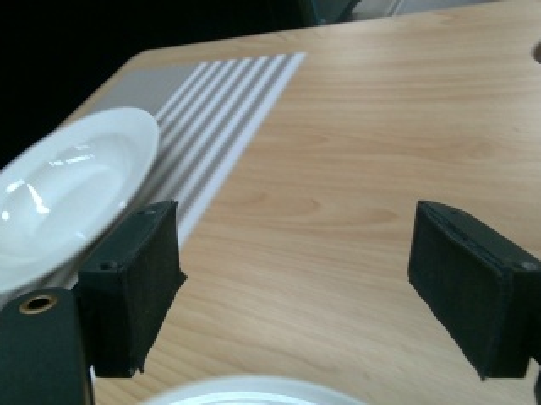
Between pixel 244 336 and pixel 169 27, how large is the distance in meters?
1.43

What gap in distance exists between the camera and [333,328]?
0.19 m

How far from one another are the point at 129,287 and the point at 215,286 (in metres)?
0.17

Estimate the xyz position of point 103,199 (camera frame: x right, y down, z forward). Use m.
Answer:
(-0.155, -0.002, 0.337)

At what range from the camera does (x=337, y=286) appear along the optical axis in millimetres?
201

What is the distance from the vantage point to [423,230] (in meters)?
0.10

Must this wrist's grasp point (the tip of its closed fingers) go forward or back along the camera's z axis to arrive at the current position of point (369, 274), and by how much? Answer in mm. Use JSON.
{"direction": "forward", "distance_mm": 86}

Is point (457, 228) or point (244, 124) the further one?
point (244, 124)

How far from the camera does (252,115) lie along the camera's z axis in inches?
13.39

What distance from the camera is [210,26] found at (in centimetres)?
137.4

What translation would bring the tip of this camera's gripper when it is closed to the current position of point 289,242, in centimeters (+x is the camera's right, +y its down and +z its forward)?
(0.5, 1.6, 11.9)

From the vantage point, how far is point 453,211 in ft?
0.31

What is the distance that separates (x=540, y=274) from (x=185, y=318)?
19.6cm

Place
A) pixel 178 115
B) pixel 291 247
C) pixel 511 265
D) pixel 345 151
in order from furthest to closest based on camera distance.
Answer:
pixel 178 115 → pixel 345 151 → pixel 291 247 → pixel 511 265

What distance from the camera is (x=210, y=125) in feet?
1.17

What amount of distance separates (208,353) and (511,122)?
0.23 meters

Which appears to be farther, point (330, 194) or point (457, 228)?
point (330, 194)

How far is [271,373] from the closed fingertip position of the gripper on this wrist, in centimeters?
10.5

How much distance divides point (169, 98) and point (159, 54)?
150mm

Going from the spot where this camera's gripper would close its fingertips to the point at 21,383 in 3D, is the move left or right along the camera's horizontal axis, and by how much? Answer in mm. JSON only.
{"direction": "left", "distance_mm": 41}

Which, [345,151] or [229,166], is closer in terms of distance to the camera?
[345,151]

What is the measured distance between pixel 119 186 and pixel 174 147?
6.4cm

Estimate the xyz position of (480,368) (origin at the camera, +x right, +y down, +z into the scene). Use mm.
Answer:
(44, 35, 77)

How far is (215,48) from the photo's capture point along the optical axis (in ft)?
1.56

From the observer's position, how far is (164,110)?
411 mm

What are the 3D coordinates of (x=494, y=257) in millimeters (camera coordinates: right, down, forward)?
(44, 11, 73)

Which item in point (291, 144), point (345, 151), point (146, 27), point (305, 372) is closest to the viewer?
point (305, 372)
